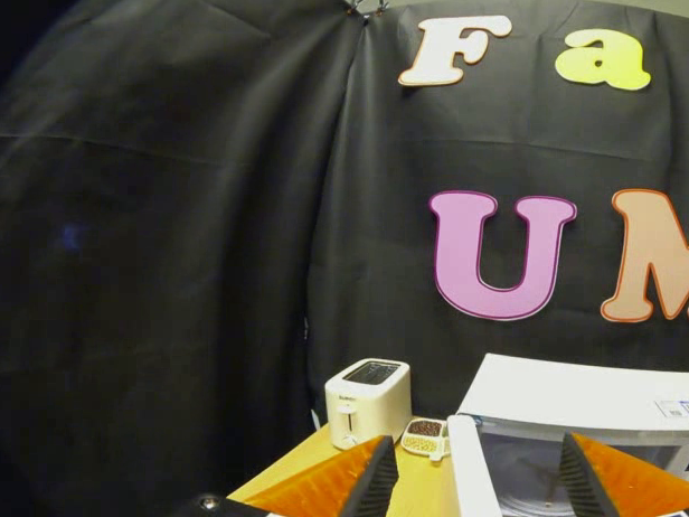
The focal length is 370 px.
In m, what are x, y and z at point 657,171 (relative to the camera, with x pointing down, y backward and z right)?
(-0.220, -0.490, 0.593)

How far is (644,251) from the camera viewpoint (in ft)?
1.628

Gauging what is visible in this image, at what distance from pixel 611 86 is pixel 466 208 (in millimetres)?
468

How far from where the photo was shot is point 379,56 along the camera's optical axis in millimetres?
864

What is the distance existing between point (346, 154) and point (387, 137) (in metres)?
0.111

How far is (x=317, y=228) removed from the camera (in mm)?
871

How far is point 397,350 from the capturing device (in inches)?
30.55

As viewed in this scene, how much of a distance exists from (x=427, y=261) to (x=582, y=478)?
0.677 metres

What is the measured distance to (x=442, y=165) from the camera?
733mm

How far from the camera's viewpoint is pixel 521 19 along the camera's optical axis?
25.73 inches

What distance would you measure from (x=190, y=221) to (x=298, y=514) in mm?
639

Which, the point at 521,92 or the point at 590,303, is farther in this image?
the point at 521,92

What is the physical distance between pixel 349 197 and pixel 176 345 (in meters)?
0.525

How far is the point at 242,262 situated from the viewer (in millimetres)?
734

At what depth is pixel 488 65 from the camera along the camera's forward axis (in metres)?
0.696

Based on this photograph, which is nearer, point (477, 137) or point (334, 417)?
point (334, 417)

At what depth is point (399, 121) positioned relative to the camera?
0.794 metres

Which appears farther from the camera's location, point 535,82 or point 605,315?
point 535,82

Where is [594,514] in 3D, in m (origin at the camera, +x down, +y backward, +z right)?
(0.088, -0.060, 0.064)

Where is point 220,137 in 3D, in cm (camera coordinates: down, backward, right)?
(-26.9, -66.3, -27.0)

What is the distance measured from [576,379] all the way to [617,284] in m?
0.275
